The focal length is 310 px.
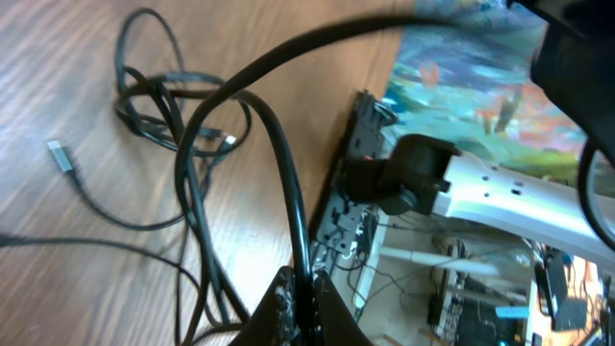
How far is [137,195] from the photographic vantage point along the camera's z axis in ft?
1.00

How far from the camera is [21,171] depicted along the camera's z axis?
0.25m

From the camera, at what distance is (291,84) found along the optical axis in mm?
427

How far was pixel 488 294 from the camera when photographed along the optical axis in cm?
220.1

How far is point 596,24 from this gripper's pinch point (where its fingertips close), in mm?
121

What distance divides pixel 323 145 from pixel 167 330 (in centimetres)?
29.9

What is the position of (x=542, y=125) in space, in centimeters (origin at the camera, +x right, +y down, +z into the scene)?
(78.6, -16.1, 103.9)

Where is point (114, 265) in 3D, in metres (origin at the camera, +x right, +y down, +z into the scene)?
(-0.182, 0.087, 0.290)

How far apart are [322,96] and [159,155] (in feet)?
0.80

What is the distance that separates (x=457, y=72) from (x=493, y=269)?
85.6 cm

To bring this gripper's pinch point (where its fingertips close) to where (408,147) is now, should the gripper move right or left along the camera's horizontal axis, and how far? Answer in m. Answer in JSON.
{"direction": "right", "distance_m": 0.116}

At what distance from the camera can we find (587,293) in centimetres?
127.7

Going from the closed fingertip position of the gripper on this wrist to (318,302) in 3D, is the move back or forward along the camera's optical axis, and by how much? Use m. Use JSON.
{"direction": "back", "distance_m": 0.025}

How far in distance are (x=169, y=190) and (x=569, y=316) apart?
145.4 centimetres

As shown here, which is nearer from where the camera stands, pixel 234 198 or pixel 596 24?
pixel 596 24

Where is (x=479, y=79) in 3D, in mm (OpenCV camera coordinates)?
(522, -288, 949)

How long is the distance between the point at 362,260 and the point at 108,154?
1664 millimetres

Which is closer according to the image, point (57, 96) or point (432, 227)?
point (57, 96)

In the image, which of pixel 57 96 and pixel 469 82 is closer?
pixel 57 96

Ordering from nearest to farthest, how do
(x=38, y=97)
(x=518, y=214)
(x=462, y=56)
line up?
(x=38, y=97), (x=518, y=214), (x=462, y=56)

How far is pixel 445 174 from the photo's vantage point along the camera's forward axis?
33.3 centimetres

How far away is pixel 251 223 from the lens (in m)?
0.38

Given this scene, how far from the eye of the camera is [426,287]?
223.3cm

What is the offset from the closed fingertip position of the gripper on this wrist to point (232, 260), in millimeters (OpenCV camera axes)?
(-89, 69, 271)

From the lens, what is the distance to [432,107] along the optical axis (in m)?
1.16

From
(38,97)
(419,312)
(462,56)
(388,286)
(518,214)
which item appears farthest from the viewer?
(419,312)

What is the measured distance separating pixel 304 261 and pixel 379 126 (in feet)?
1.46
